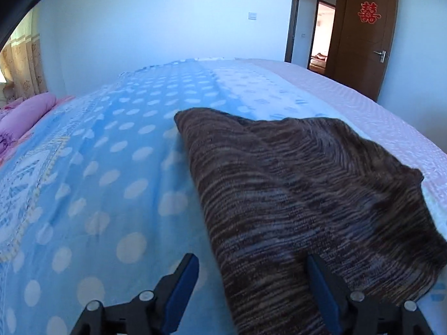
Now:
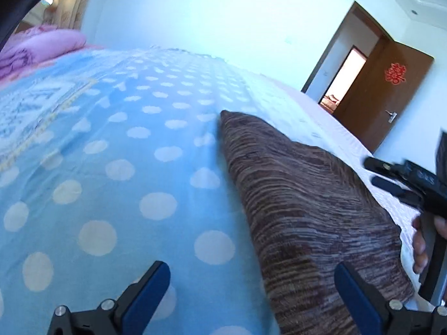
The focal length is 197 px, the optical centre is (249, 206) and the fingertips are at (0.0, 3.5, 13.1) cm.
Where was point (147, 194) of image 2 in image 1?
[121, 239]
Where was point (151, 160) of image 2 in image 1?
[122, 201]
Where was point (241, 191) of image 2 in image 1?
[203, 207]
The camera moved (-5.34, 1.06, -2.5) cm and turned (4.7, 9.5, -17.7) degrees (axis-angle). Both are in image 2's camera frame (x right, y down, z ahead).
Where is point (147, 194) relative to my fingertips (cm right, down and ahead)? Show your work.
In image 1: (121, 239)
Lens distortion: too large to triangulate
Estimated depth ≈ 14.5 cm
Right of the camera ≈ -8.4 cm
Down from the camera ≈ -0.9 cm
Offset = (right, down, depth) - fingertips = (-8.4, -0.9, 14.5) - (0.0, 3.5, 13.1) = (-8.4, -4.4, 1.4) cm
Between the fingers? no
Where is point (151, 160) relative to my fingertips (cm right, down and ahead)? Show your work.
In image 1: (122, 201)
Lens distortion: too large to triangulate
Estimated depth ≈ 17.4 cm
Right of the camera ≈ -9.7 cm
Down from the camera ≈ -4.5 cm
Offset = (right, down, depth) - fingertips = (-9.7, -4.5, 17.4) - (0.0, 3.5, 13.1) = (-9.7, -8.0, 4.3) cm
Between the fingers? no
